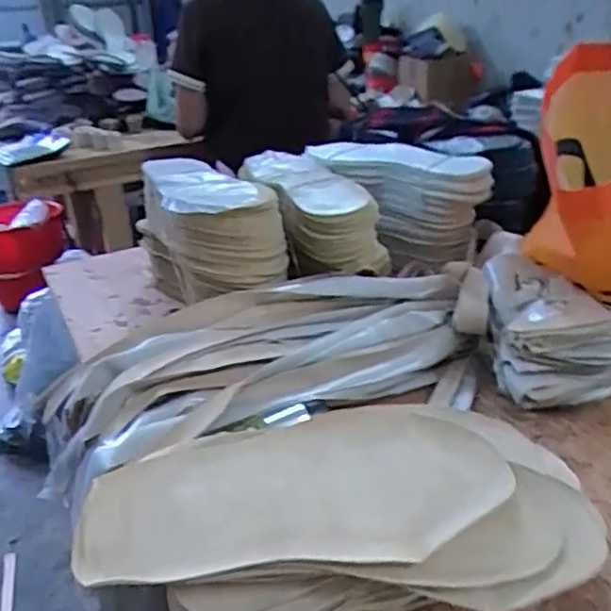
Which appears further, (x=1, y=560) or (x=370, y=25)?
(x=370, y=25)

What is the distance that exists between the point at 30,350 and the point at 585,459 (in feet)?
5.246

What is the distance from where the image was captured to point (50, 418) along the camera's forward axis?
0.615 metres

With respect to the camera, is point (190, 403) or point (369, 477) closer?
point (369, 477)

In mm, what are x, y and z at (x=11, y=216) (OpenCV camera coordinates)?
(-1100, -334, 2325)

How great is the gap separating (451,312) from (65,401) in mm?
380

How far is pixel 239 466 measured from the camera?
1.218 ft

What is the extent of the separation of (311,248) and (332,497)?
1.110 ft

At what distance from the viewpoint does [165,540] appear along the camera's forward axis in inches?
13.18

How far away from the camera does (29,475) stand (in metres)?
1.585

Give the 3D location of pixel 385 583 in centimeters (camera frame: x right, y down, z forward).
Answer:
(4.1, 14.4, 32.1)

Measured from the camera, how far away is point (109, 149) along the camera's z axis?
5.152 feet

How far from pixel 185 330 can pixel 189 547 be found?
285 millimetres

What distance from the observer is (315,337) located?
1.890 feet

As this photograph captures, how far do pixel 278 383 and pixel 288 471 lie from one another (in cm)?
16.0

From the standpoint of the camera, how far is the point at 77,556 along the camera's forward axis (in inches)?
13.02

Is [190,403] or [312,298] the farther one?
[312,298]

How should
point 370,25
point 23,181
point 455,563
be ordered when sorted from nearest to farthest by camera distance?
1. point 455,563
2. point 23,181
3. point 370,25

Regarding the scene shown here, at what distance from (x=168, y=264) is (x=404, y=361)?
13.11 inches

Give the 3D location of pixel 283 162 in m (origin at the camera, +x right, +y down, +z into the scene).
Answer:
(-0.029, -0.187, 0.812)

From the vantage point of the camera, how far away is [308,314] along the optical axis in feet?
1.968

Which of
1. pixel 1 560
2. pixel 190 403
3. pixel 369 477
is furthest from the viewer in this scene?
pixel 1 560

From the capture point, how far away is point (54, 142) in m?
1.677
